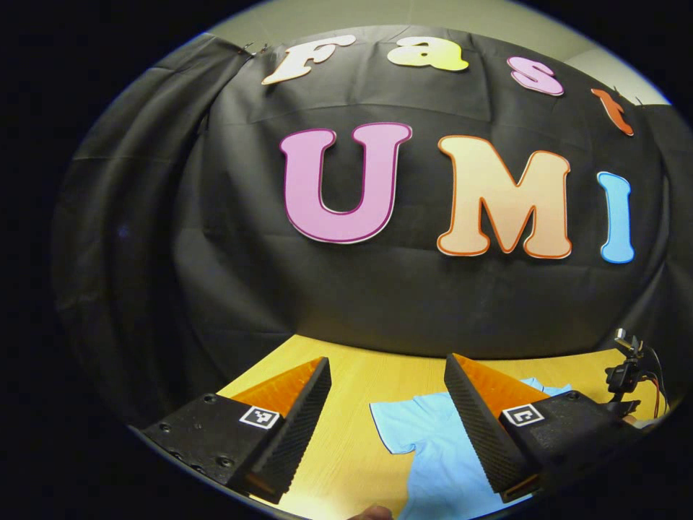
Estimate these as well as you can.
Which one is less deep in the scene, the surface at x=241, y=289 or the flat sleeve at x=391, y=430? The flat sleeve at x=391, y=430
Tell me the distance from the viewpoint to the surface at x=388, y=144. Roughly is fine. 42 cm
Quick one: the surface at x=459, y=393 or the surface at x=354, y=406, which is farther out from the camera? The surface at x=354, y=406
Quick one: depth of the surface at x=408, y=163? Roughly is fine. 43 cm
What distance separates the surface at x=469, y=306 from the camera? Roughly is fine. 45 cm
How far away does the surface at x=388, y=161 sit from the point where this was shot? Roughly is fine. 43 cm
